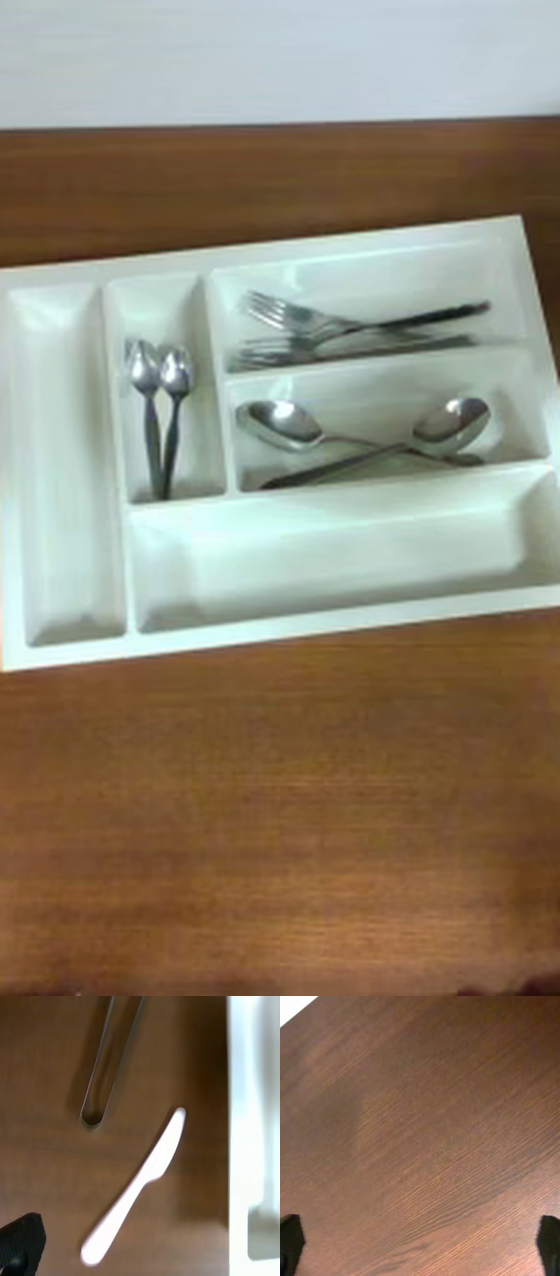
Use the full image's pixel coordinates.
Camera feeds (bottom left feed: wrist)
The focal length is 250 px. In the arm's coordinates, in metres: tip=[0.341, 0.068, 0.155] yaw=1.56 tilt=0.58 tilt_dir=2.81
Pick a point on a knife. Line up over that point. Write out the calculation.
Knife: at (138, 1186)
Spot straight below the gripper: (131, 1183)
Gap right in the image ≈ 0.006 m
Gap up in the image ≈ -0.004 m
Image right, in the arm's axes = (cos(yaw), sin(yaw)) = (cos(1.56), sin(1.56)) = (0.011, 1.000)
Image up, in the arm's axes = (-sin(yaw), cos(yaw)) = (-1.000, 0.011)
Move = gap right × image right + gap up × image up = 0.006 × (0.011, 1.000) + (-0.004) × (-1.000, 0.011) = (0.004, 0.006) m
Goal = tip + move = (0.341, 0.068) + (0.004, 0.006) = (0.345, 0.074) m
Distance to move = √(0.004² + 0.006²) = 0.007 m
Lined up already (within 0.02 m)? 0.007 < 0.02, so yes
